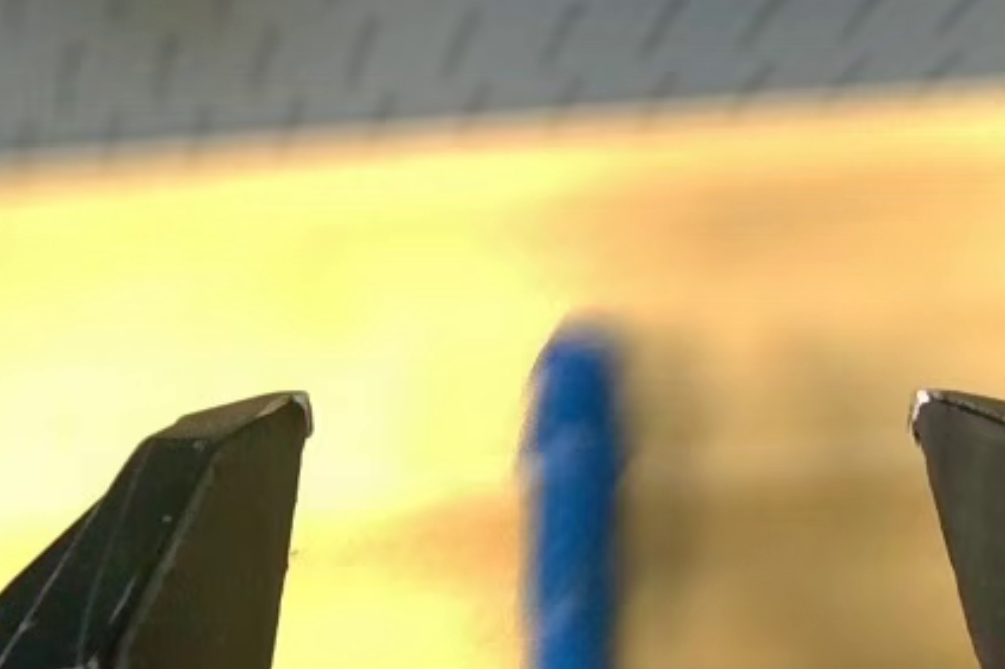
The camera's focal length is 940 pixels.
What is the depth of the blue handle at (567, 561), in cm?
19.6
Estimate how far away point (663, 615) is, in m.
0.194
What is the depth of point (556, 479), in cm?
19.2
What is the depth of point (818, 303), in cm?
22.9
